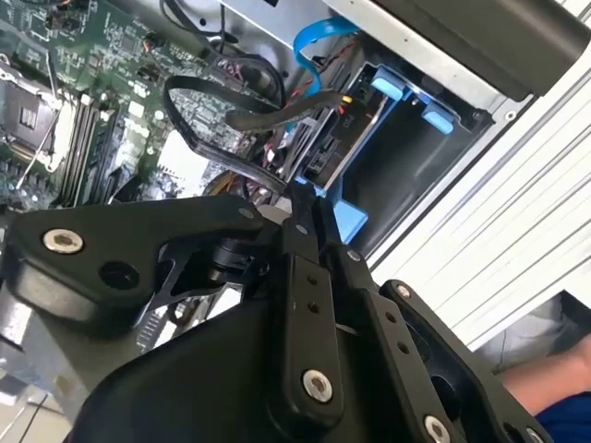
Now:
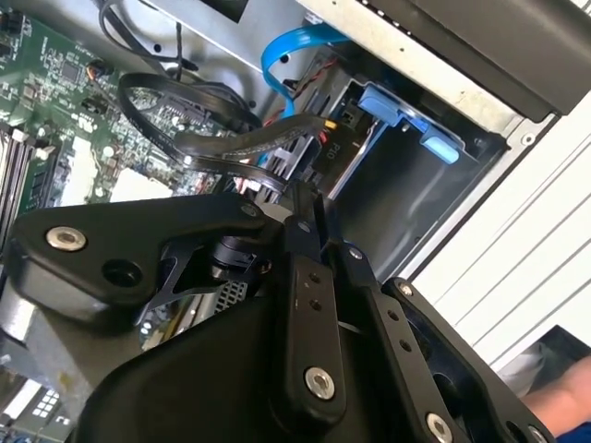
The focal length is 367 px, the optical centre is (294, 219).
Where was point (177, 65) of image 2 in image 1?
[220, 38]
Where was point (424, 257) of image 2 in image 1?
[421, 212]
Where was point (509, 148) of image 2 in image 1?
[494, 122]
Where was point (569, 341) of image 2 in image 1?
[584, 311]
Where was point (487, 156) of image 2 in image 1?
[479, 128]
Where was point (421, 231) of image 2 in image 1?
[422, 190]
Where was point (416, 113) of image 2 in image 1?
[420, 91]
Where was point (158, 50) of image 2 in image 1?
[203, 23]
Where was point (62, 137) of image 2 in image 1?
[120, 102]
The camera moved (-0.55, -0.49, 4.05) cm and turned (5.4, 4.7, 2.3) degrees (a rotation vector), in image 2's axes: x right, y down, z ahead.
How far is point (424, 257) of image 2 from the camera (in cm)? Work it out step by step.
Same point in image 1: (421, 212)
Lens distortion: small
Corrected for the turn = (421, 212) rotated by (-5.4, -4.7, -2.3) degrees = (389, 242)
Shift in x = 389 - 424 = -35 px
Pixels from centre = 389 - 294 = 95 px
Depth = (focal length · move right - pixels from centre · move ahead) / shift = (367 · (-0.55) - 95 · 4.05) / (-35) = (-201.85 - 384.75) / (-35) = -586.6 / (-35) = 16.8 cm
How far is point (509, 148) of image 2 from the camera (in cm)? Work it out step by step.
Same point in image 1: (494, 122)
Lens distortion: small
Corrected for the turn = (494, 122) rotated by (-5.4, -4.7, -2.3) degrees = (450, 154)
Shift in x = 450 - 509 = -59 px
Pixels from centre = 450 - 294 = 156 px
Depth = (focal length · move right - pixels from centre · move ahead) / shift = (367 · (-0.55) - 156 · 4.05) / (-59) = (-201.85 - 631.8) / (-59) = -833.65 / (-59) = 14.1 cm
